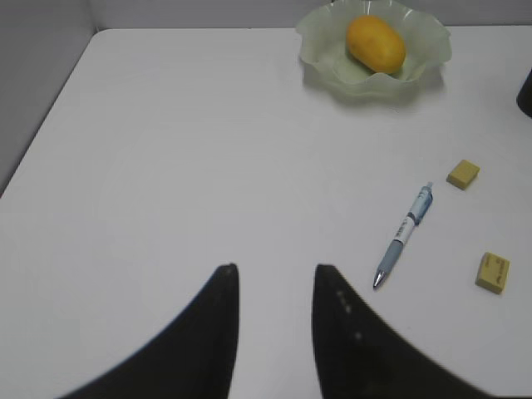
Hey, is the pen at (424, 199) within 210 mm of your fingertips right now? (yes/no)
No
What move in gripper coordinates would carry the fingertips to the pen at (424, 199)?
Right: 163 mm, down: 98 mm, forward: 300 mm
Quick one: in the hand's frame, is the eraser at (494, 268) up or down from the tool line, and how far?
Down: 136 mm
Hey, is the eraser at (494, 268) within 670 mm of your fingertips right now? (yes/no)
Yes
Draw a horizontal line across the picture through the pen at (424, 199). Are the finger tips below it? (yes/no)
Yes
